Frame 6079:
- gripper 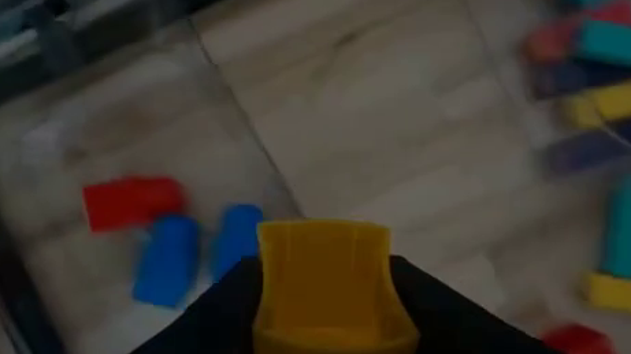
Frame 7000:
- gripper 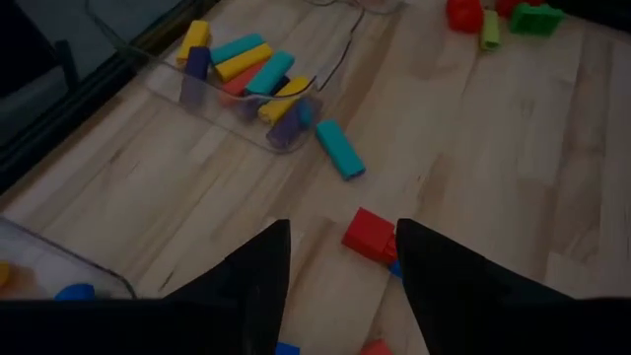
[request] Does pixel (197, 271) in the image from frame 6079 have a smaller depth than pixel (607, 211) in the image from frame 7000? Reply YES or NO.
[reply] YES.
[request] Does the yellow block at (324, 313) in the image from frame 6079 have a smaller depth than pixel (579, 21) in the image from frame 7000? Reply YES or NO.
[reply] YES.
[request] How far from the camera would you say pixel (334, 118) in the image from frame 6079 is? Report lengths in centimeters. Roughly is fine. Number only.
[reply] 33
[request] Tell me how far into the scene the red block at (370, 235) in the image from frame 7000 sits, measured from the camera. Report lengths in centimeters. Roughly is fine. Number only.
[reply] 29
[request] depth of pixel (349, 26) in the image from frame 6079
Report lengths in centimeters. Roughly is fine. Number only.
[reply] 34
